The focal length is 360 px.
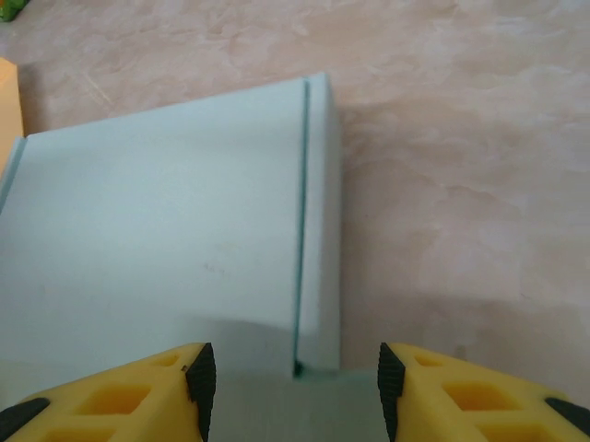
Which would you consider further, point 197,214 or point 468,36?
point 468,36

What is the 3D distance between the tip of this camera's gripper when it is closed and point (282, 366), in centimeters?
0.6

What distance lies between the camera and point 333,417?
125 millimetres

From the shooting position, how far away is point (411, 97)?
0.177 m

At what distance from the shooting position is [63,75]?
11.85 inches

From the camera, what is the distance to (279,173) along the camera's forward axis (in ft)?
0.407

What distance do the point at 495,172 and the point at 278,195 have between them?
0.092 m

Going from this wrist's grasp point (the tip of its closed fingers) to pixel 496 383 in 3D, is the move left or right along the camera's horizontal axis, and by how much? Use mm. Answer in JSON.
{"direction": "right", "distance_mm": 37}

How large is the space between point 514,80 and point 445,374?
15.0 centimetres

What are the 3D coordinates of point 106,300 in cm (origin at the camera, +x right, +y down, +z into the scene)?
(-6.6, 2.7, 12.6)

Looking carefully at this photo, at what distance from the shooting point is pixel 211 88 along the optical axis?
22.9cm

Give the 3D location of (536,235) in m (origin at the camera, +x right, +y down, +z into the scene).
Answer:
(0.088, 0.004, 0.131)

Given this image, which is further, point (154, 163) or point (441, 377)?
point (154, 163)

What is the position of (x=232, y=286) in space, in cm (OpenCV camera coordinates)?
(-1.9, 1.9, 10.9)

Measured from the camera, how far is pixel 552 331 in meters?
0.116

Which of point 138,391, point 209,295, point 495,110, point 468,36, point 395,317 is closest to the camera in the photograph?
point 138,391

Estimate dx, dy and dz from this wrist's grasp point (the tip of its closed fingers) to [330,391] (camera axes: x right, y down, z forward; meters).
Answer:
(0.012, 0.024, 0.035)

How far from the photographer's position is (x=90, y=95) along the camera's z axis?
272 millimetres

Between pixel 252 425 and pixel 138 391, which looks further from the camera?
pixel 252 425

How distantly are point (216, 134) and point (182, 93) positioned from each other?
114 mm

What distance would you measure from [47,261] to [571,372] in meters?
0.190

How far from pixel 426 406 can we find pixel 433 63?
0.172 metres

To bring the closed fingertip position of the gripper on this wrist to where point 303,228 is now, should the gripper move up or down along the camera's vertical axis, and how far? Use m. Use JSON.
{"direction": "up", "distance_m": 0.034}

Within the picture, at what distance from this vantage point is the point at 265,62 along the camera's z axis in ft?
0.737

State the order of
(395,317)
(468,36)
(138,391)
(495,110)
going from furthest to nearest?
(468,36) > (495,110) > (395,317) > (138,391)

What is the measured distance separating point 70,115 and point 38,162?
114mm

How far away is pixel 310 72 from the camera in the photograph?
208 millimetres
